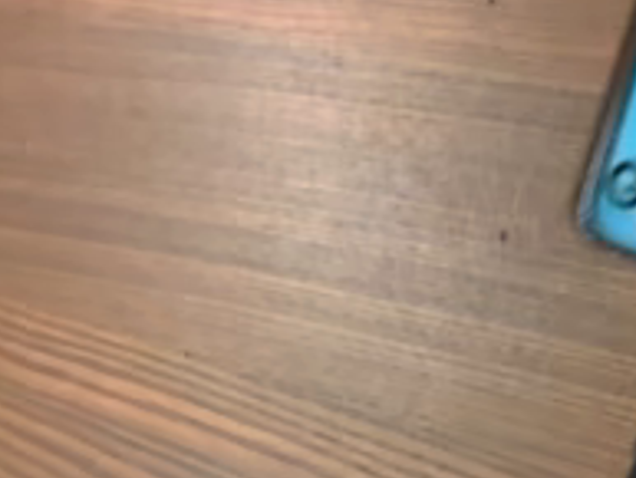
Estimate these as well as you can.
Out of the spot at pixel (28, 255) and the spot at pixel (611, 288), closest to the camera is the spot at pixel (611, 288).
The camera is separated from the spot at pixel (291, 370) by 15in.
From where the picture was taken, the spot at pixel (581, 169) is about 13in away.
From the viewpoint of this photo, the spot at pixel (186, 275) is 16in away.
In camera coordinates, the spot at pixel (370, 126) has a depth of 15in.
The Euclidean distance from the spot at pixel (28, 255) to the spot at pixel (370, 126) measures 6in.
In camera coordinates, the spot at pixel (156, 130) has a depth of 17in.
